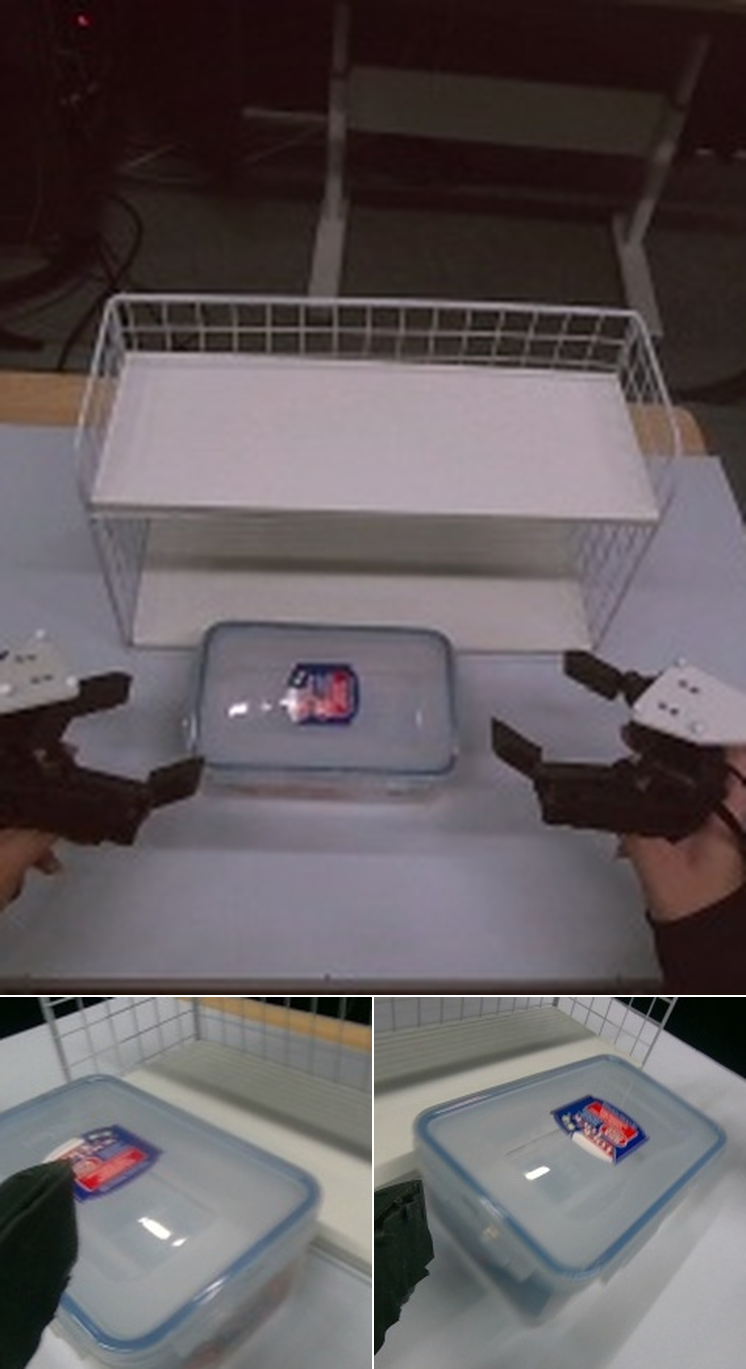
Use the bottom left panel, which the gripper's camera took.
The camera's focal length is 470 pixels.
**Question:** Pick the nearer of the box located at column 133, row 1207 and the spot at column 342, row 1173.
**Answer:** The box located at column 133, row 1207 is in front.

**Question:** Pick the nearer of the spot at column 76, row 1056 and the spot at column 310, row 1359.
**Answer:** The spot at column 310, row 1359 is in front.

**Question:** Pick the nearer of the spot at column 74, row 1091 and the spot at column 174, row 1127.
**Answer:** The spot at column 174, row 1127 is in front.

